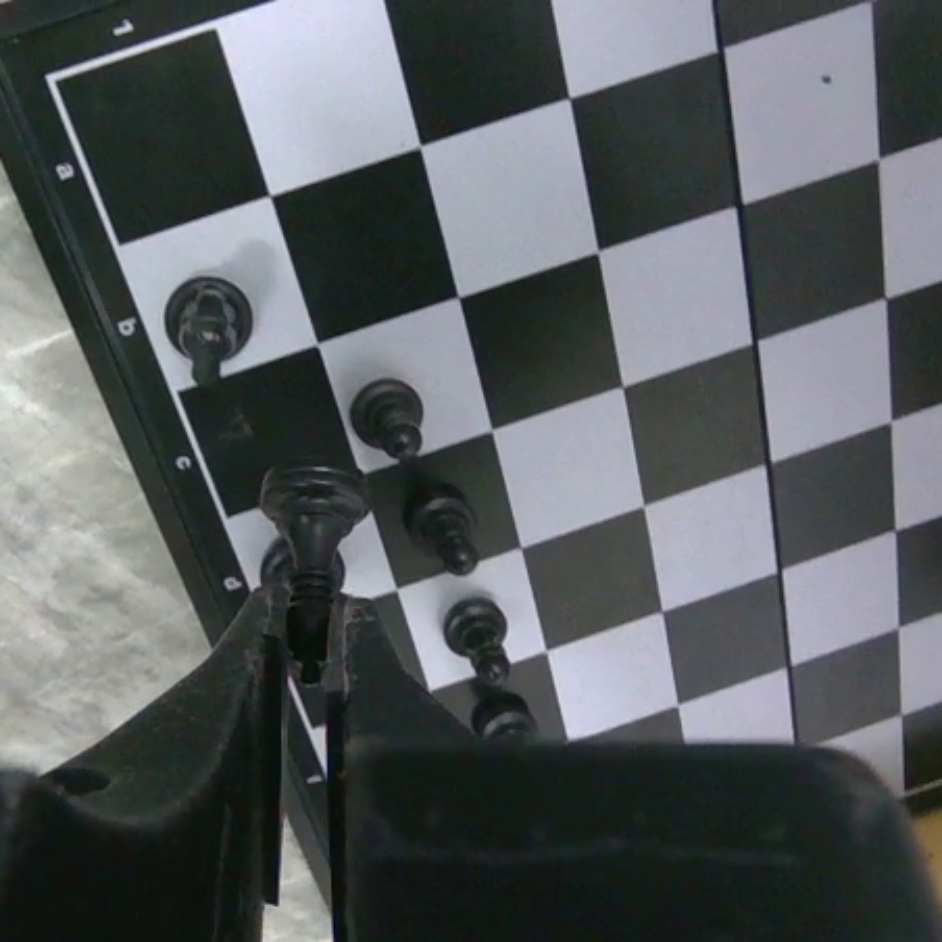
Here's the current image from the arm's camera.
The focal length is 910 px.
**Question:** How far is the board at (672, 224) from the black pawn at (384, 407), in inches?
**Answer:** It's about 2.9 in.

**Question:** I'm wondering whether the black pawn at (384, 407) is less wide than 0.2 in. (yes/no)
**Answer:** no

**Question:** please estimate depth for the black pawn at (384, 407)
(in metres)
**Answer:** Looks like 0.193 m.

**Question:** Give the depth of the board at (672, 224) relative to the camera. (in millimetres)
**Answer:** 194 mm or so.

